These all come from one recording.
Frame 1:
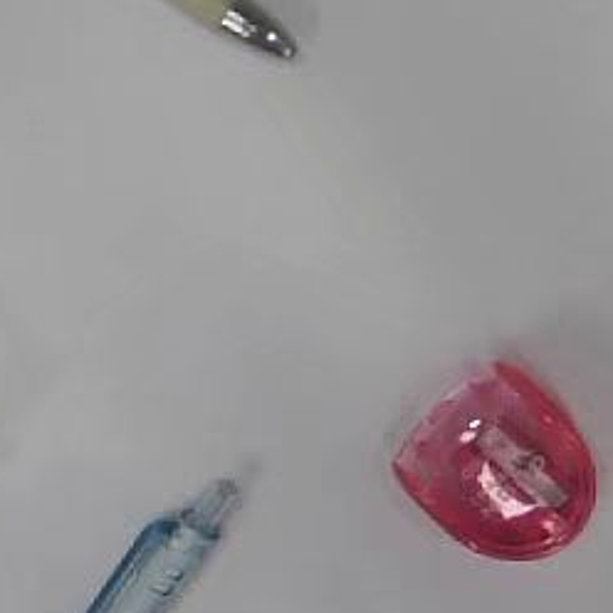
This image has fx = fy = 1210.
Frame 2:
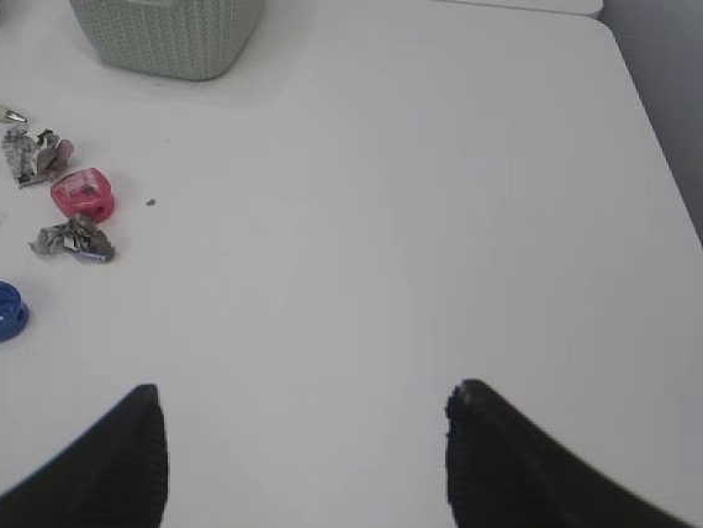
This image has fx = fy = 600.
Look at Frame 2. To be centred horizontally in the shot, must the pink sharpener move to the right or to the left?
right

